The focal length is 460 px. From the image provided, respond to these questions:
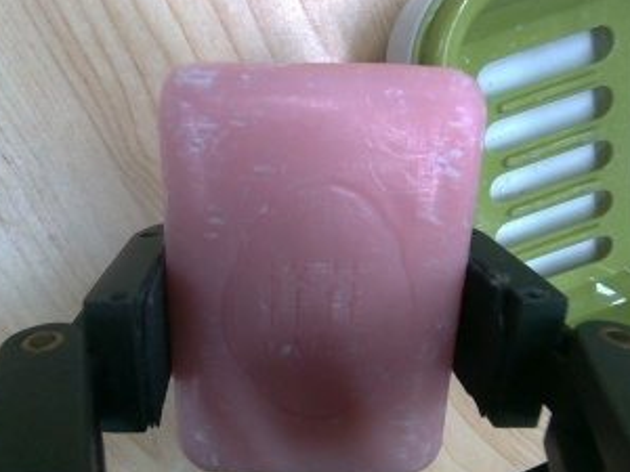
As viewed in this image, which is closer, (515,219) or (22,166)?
(22,166)

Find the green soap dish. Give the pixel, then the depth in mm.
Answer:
(591, 147), 156 mm

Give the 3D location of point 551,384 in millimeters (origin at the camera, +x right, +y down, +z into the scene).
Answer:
(37, 23, 74)

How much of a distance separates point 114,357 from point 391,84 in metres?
0.06

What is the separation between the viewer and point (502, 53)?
0.14 m

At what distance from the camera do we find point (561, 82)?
14.5 cm

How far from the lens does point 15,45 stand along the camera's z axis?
0.386 ft

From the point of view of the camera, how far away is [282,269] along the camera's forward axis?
73 mm

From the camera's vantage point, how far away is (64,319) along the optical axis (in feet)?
0.48

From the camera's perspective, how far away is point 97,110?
0.13 metres

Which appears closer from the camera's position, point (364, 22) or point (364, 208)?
point (364, 208)

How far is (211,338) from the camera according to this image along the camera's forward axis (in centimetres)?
7.6

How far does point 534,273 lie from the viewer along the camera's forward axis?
0.260 feet

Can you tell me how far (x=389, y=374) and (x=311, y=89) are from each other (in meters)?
0.05

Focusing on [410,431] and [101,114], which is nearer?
[410,431]

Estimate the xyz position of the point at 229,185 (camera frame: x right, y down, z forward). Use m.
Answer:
(-0.013, -0.008, 0.069)

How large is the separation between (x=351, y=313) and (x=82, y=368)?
0.135ft

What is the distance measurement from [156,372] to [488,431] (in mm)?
178

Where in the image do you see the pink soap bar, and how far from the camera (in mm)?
[318,263], 73 mm
